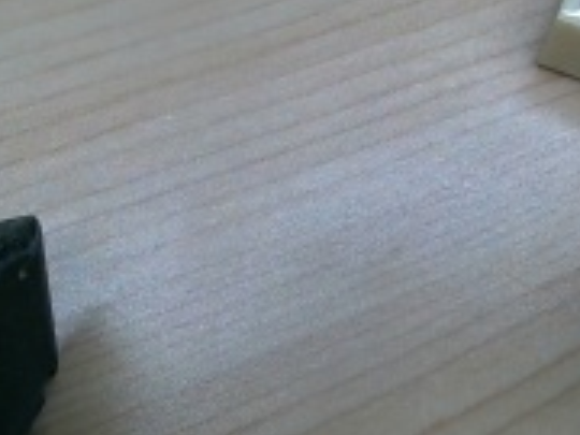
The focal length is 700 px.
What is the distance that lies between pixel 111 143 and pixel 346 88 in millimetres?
41

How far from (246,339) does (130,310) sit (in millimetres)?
18

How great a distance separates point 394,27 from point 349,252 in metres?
0.046

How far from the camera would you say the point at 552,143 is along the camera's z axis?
0.116m

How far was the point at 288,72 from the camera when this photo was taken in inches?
4.84

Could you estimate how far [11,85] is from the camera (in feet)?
0.401

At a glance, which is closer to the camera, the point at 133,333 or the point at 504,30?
the point at 133,333

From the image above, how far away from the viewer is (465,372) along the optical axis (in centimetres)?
10.0

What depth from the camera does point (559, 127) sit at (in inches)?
4.63

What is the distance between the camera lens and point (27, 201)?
0.112 m

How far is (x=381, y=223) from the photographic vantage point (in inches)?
4.33

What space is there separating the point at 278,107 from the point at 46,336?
5.3cm

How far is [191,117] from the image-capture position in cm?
11.9

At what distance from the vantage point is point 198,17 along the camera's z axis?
5.06 inches

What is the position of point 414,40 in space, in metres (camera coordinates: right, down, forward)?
(0.022, -0.032, 0.126)

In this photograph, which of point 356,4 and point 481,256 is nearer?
point 481,256

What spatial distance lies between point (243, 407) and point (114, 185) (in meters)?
0.042

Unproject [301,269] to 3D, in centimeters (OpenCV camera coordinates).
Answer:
(0.2, 0.8, 10.7)

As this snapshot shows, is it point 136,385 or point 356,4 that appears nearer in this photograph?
point 136,385

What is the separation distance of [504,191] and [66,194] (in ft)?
0.231

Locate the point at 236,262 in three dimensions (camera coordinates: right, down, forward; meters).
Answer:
(-0.008, 0.007, 0.107)
